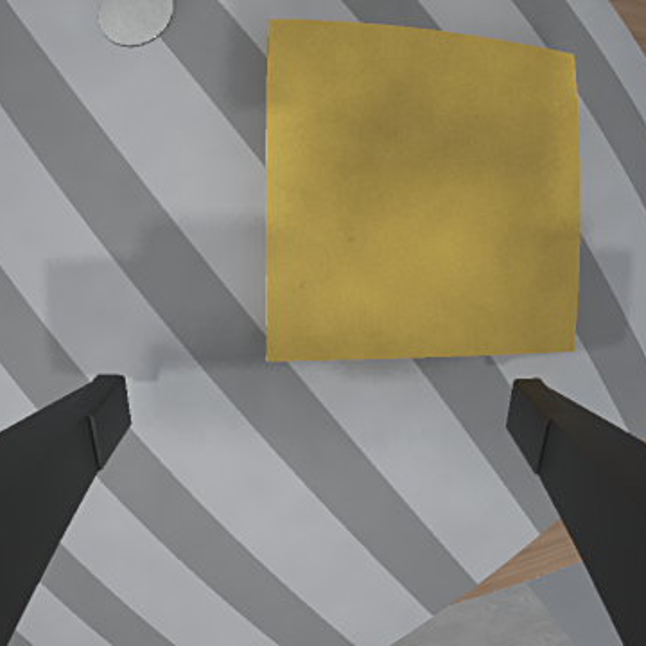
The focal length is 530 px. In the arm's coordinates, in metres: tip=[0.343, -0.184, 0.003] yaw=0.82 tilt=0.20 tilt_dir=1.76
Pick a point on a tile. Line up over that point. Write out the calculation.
Tile: pixel (419, 194)
Spot straight below the gripper: (307, 375)
Gap right in the image ≈ 0.030 m
Gap up in the image ≈ 0.053 m
Image right, in the arm's axes = (cos(yaw), sin(yaw)) = (cos(0.82), sin(0.82)) = (0.682, 0.731)
Image up, in the arm's axes = (-sin(yaw), cos(yaw)) = (-0.731, 0.682)
Move = gap right × image right + gap up × image up = 0.030 × (0.682, 0.731) + 0.053 × (-0.731, 0.682) = (-0.018, 0.058) m
Goal = tip + move = (0.343, -0.184) + (-0.018, 0.058) = (0.325, -0.126) m
Length of the move = √((-0.018)² + 0.058²) = 0.061 m
Lined up to begin with (within 0.02 m)? 0.061 ≥ 0.02, so no
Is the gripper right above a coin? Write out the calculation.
Coin: pixel (135, 20)
Spot straight below the gripper: (307, 375)
Gap right in the image ≈ -0.052 m
Gap up in the image ≈ 0.106 m
Image right, in the arm's axes = (cos(yaw), sin(yaw)) = (cos(0.82), sin(0.82)) = (0.682, 0.731)
Image up, in the arm's axes = (-sin(yaw), cos(yaw)) = (-0.731, 0.682)
Move = gap right × image right + gap up × image up = -0.052 × (0.682, 0.731) + 0.106 × (-0.731, 0.682) = (-0.113, 0.034) m
Goal = tip + move = (0.343, -0.184) + (-0.113, 0.034) = (0.230, -0.150) m
Length of the move = √((-0.113)² + 0.034²) = 0.118 m
Lined up (within 0.02 m)? 0.118 ≥ 0.02, so no
